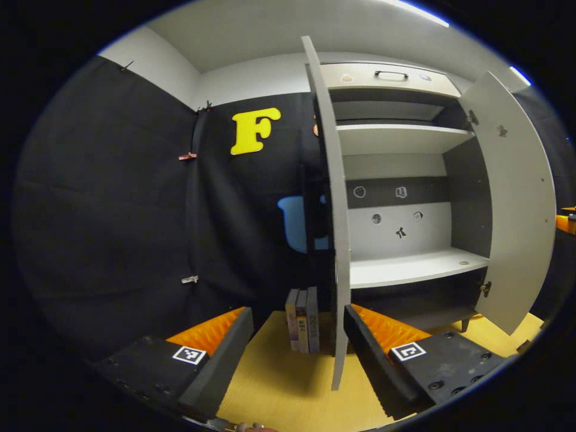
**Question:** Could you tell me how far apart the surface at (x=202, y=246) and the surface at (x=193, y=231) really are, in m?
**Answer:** about 0.105 m

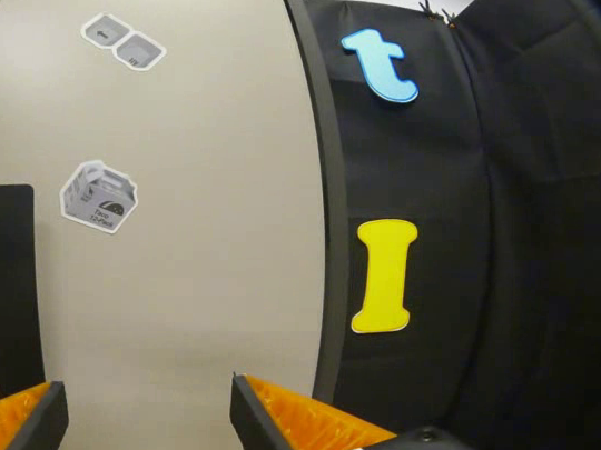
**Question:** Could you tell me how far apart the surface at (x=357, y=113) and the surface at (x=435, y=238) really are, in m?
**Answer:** about 0.406 m

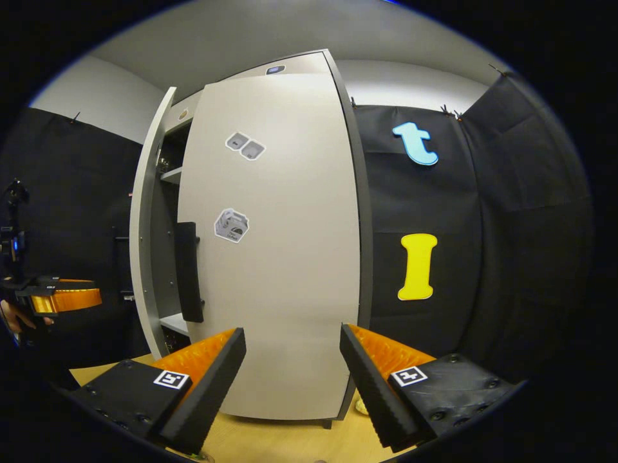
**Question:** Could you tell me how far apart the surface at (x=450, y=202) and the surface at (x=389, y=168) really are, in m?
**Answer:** about 0.325 m

